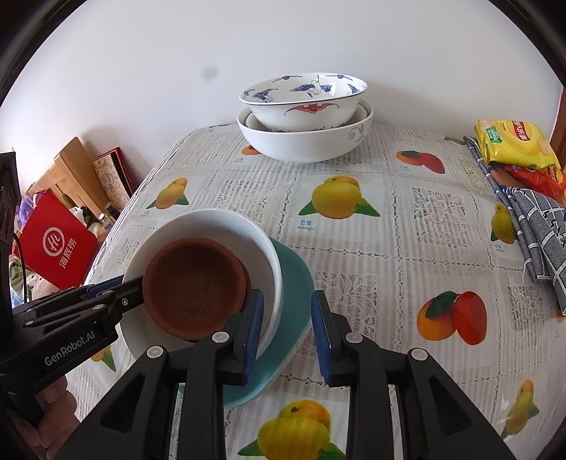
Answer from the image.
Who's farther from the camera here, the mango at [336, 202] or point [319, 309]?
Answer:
mango at [336, 202]
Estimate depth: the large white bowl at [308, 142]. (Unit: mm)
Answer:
229
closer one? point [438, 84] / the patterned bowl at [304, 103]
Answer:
patterned bowl at [304, 103]
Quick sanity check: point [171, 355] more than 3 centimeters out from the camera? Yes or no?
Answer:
Yes.
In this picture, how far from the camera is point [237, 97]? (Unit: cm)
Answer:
37.4
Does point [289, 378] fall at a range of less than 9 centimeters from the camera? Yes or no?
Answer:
No.
